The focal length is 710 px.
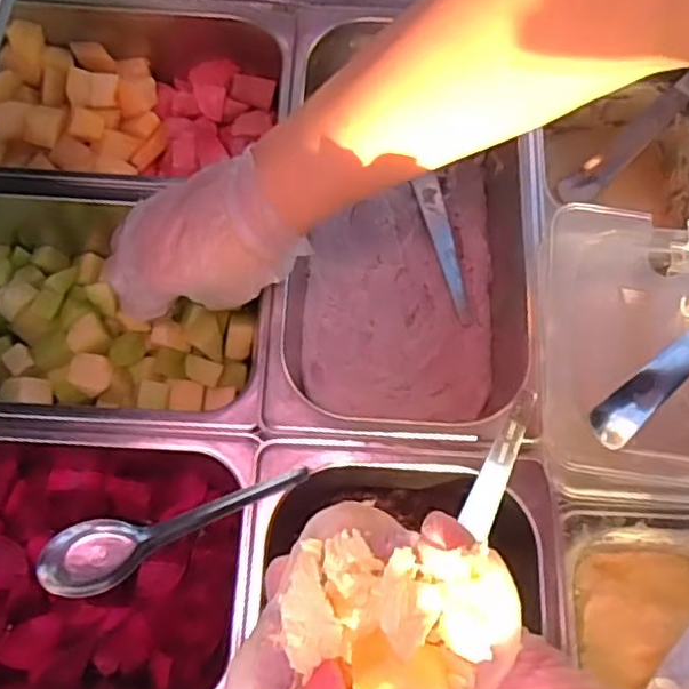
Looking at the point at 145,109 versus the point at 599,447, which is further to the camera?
the point at 145,109

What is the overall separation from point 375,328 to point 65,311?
22.5 cm

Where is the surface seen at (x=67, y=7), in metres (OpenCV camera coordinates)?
(-0.209, -0.255, 0.528)

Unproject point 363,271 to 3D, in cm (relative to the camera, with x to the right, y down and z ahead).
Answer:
(1.5, -5.7, 55.2)

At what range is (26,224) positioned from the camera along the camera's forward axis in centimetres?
52.5

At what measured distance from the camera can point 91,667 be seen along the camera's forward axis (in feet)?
1.486

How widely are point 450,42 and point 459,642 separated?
0.800ft

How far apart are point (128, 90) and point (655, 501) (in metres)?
0.473

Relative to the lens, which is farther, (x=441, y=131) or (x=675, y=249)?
(x=675, y=249)

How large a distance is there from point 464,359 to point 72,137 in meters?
0.337

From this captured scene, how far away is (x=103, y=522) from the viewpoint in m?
0.446

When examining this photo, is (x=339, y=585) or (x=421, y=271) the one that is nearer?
(x=339, y=585)

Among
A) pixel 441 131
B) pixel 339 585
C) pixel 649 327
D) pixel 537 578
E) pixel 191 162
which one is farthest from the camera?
pixel 191 162

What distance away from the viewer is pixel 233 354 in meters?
0.522

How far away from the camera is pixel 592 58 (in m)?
0.296

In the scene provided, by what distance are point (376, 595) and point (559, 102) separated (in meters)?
0.227

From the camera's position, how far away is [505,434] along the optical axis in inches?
16.51

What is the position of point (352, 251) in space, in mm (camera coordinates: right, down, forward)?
(6, -73, 555)

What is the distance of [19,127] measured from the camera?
52.3 cm

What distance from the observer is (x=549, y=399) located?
438mm

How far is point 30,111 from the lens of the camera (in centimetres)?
52.4

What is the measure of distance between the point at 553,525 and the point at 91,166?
1.334 feet

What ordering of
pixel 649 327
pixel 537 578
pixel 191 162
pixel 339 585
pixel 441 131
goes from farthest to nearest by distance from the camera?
pixel 191 162 > pixel 649 327 > pixel 537 578 > pixel 441 131 > pixel 339 585
